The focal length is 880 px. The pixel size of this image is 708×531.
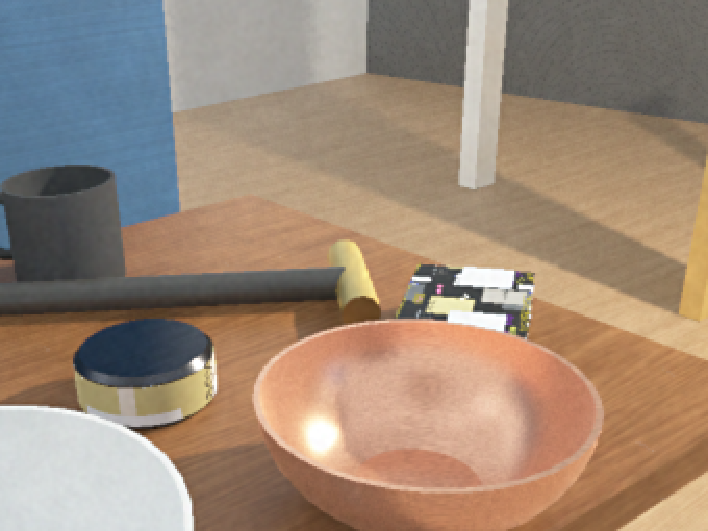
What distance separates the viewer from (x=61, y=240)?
64.6 centimetres

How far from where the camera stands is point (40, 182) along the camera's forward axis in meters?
0.707

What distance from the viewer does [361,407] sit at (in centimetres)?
48.6

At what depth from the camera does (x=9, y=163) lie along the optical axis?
2.934 ft

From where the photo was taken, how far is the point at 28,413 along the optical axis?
391 mm

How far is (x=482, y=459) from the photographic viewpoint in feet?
1.519

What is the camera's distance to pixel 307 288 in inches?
25.35

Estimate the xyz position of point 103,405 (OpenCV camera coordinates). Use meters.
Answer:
(-0.143, 0.080, 0.484)

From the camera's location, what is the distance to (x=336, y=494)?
365 mm

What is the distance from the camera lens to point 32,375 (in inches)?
21.59
